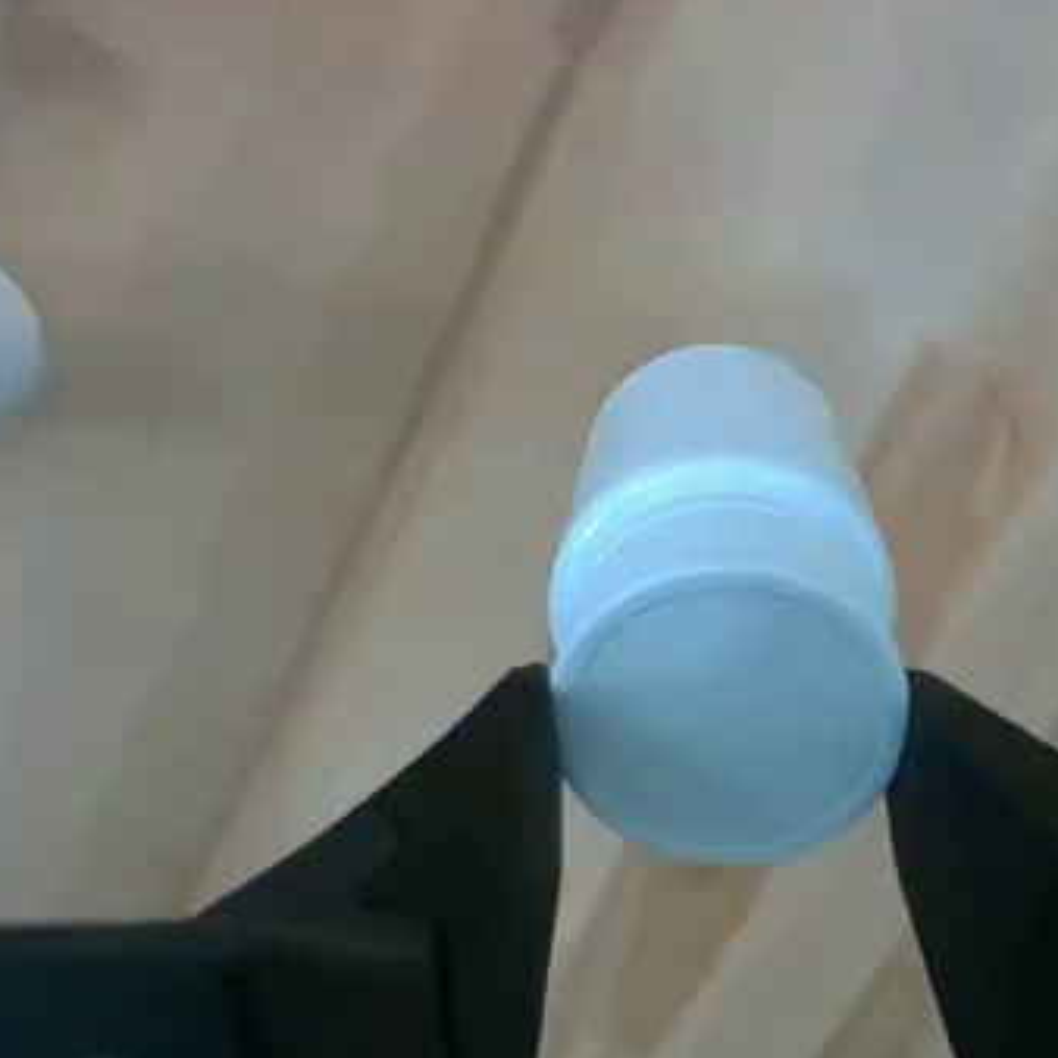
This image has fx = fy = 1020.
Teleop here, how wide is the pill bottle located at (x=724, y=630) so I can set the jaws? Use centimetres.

3.5

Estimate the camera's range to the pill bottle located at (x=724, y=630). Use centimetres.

9.5

